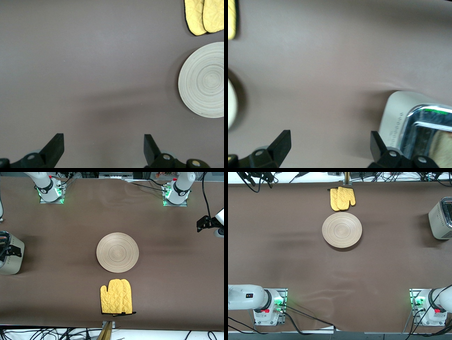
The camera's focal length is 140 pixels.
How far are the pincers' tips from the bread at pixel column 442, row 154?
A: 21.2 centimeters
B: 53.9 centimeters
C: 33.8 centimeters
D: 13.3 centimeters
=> C: 33.8 centimeters
